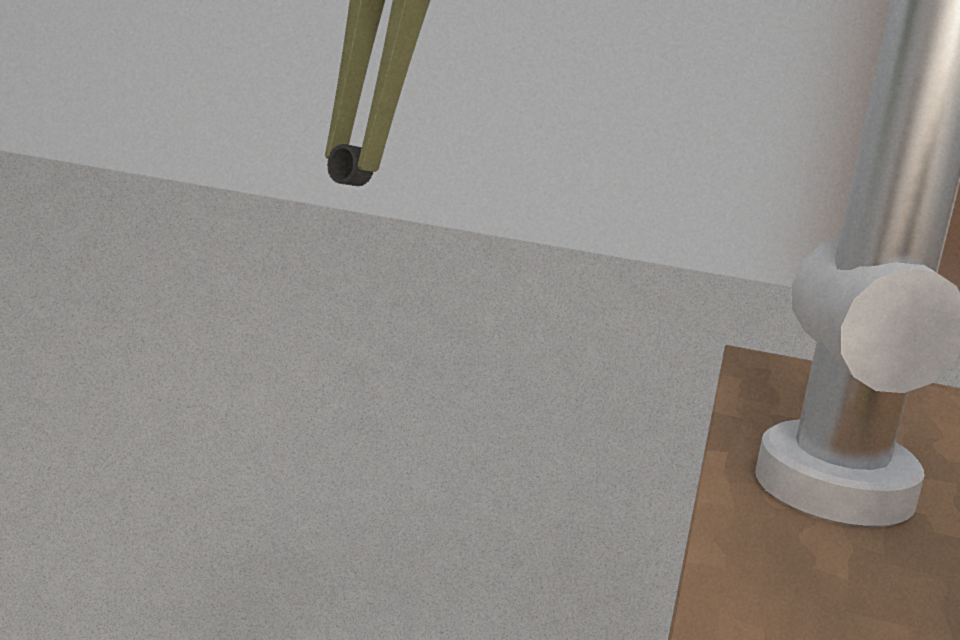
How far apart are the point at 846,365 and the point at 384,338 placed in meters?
2.882

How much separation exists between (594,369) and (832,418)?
2.739 meters

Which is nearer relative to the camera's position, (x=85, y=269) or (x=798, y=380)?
(x=798, y=380)

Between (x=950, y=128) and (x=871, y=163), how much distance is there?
52 millimetres

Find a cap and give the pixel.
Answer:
[347,166]

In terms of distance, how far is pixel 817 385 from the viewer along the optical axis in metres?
0.806

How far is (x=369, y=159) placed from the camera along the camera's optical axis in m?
0.722

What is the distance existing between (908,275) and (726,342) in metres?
3.256

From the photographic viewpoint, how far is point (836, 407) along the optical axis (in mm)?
794

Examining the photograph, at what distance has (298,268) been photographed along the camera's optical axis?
166.20 inches

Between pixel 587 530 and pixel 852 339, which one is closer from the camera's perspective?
pixel 852 339

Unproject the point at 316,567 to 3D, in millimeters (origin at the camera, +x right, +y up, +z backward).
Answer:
(-325, -493, -2257)

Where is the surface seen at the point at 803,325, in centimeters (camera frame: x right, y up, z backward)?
(23.9, -0.4, -83.8)

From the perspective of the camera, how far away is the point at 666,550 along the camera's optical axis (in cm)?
248.1

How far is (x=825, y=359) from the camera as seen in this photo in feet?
2.617

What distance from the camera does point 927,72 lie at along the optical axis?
717mm

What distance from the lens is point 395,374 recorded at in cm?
330.4

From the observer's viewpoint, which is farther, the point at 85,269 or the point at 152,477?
the point at 85,269
